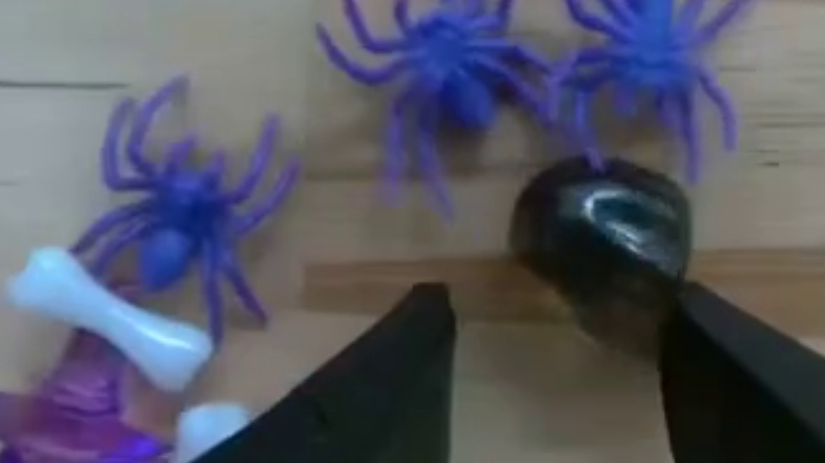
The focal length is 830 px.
If the white bone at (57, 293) and the dark bead at (602, 232) were accidentally swapped, on which side of the dark bead at (602, 232) would the white bone then be, left or right?
Answer:
right
Suppose the image is mirrored so that its top and bottom trade places. Is the white bone then on the left or right side?
Answer:
left
Starting at the middle of the photo, does the path to the dark bead at (602, 232) head towards or away from the right border?
Answer:
towards
